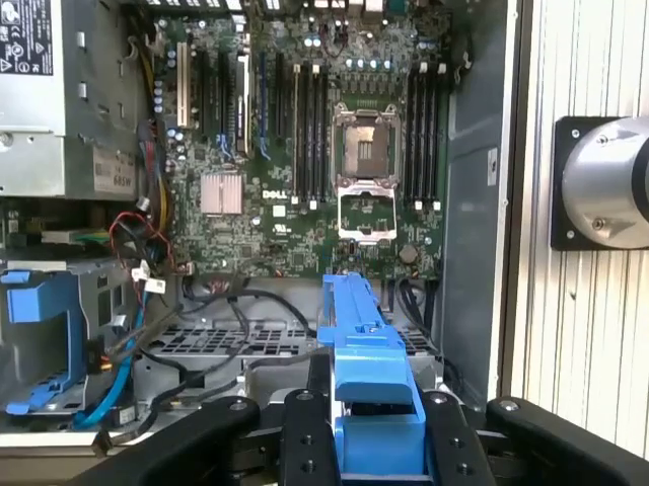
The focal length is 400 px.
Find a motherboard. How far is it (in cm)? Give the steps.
Pixel: (302, 116)
Edge pixels: (166, 135), (444, 140)
Span in the image = √((444 - 166)² + (140 - 135)²) = 278 px
Actual span ≈ 31.2 cm
Depth = focal length × actual span / span in the image = 400 × 31.2 / 278 = 44.9 cm
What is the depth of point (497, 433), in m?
0.11
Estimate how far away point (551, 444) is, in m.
0.10
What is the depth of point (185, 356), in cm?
38.5
